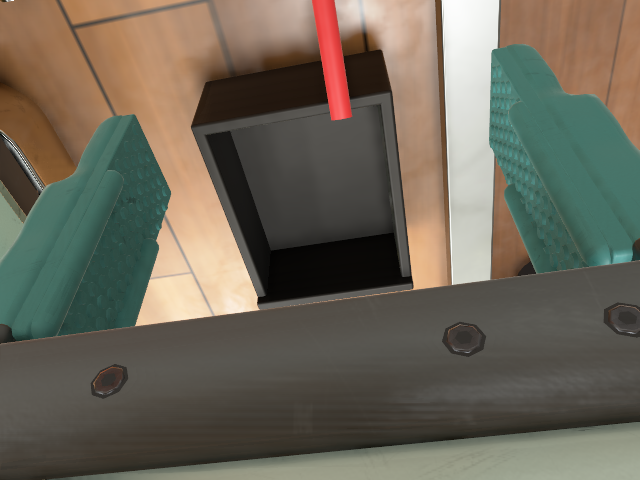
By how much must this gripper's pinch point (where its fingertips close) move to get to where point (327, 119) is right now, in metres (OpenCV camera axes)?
(0.006, -0.052, 0.224)

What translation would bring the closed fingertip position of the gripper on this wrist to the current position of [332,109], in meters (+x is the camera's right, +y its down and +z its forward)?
(0.008, -0.041, 0.149)

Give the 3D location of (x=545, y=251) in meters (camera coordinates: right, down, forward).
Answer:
(0.047, 0.002, 0.112)

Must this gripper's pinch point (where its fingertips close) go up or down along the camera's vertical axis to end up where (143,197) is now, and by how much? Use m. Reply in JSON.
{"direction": "down", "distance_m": 0.020}

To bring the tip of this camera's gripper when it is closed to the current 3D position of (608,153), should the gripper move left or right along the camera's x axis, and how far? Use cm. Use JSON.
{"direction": "right", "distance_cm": 5.2}

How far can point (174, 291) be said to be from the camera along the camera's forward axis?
50.0 cm

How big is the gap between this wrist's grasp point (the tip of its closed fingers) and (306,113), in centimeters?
16.8

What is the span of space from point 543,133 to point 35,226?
0.345ft

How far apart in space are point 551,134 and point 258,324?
71mm

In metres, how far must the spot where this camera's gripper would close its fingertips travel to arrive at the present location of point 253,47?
0.222

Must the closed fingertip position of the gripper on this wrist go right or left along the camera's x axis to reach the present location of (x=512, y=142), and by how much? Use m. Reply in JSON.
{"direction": "right", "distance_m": 0.047}

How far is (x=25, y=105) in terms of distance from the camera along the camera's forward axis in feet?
1.188

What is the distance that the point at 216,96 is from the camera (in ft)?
1.120

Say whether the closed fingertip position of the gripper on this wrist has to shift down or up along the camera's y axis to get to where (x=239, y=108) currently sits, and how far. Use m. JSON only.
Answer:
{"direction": "up", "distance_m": 0.047}

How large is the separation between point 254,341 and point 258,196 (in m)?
0.356

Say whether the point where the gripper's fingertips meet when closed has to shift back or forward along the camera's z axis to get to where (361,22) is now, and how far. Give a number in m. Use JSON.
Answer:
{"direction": "forward", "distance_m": 0.188}

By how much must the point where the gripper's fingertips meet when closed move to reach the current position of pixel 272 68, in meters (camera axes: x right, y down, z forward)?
(-0.030, -0.082, 0.207)

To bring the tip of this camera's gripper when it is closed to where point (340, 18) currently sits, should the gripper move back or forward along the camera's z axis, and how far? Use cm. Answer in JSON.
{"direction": "forward", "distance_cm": 18.6}

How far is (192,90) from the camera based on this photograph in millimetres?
367

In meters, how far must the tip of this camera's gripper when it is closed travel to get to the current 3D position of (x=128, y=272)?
0.063
